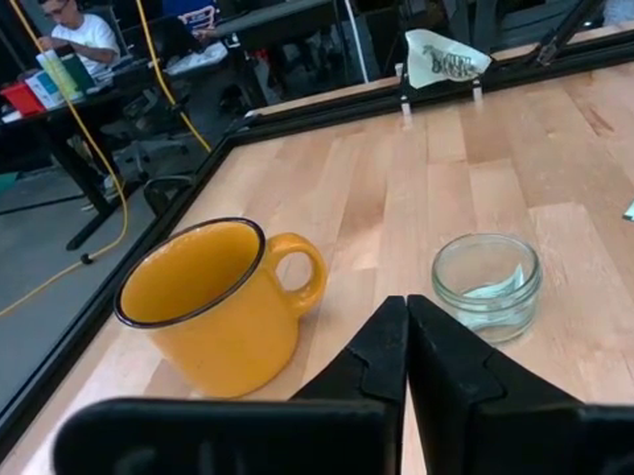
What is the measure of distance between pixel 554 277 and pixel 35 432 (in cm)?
44.2

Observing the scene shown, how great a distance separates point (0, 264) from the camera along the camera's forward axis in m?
3.044

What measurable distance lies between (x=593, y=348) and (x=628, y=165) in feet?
0.769

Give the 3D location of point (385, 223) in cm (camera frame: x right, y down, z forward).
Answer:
(7.4, -1.5, 45.4)

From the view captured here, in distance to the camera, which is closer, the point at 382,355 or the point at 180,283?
the point at 382,355

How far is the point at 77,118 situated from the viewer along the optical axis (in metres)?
2.269

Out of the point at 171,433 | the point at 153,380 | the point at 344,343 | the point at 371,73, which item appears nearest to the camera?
the point at 171,433

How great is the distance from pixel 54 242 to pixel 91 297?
299.3cm

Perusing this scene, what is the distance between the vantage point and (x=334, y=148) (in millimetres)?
652

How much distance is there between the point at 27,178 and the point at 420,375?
536.8cm

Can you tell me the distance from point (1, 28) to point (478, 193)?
179.12 inches

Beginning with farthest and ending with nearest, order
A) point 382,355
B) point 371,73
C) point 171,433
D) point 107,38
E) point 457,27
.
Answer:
1. point 107,38
2. point 371,73
3. point 457,27
4. point 382,355
5. point 171,433

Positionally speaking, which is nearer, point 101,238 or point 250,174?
point 250,174

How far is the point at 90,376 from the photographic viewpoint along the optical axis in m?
0.409

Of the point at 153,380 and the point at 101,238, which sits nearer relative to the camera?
the point at 153,380

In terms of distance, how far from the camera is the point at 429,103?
26.29 inches

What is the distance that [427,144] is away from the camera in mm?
566

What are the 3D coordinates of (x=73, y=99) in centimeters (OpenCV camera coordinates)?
(-118.0, -67.2, 219.6)

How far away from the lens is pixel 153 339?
0.290 meters

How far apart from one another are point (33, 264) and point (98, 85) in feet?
4.402

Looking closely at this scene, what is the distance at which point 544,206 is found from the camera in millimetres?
390

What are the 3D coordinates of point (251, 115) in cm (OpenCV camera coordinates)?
(-12.5, -23.8, 85.0)

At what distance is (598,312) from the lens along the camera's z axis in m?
0.284
